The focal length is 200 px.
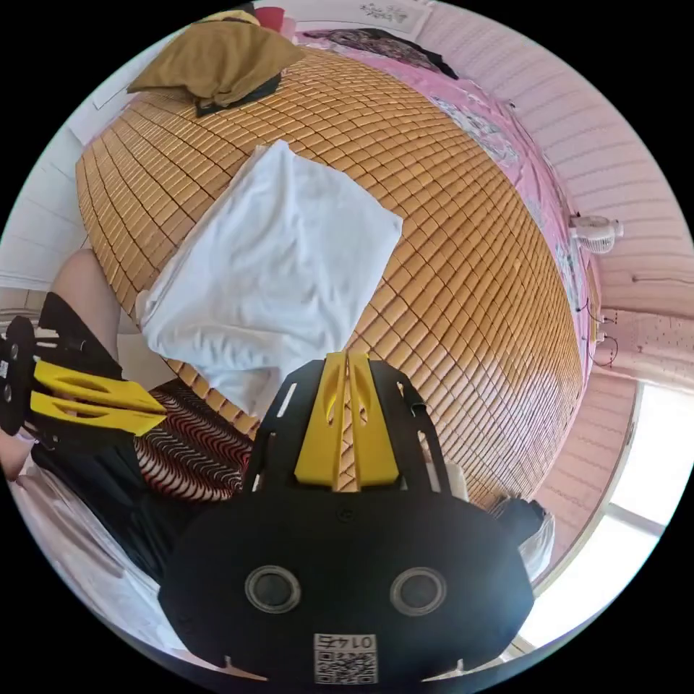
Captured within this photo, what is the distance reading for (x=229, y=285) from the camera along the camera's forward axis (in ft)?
0.526

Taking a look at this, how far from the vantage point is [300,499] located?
0.048 meters

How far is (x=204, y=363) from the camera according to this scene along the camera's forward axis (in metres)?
0.163

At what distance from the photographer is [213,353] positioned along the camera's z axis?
0.165 metres

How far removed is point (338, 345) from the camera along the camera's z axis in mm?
197

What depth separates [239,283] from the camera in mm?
162

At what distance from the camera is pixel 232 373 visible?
6.75 inches
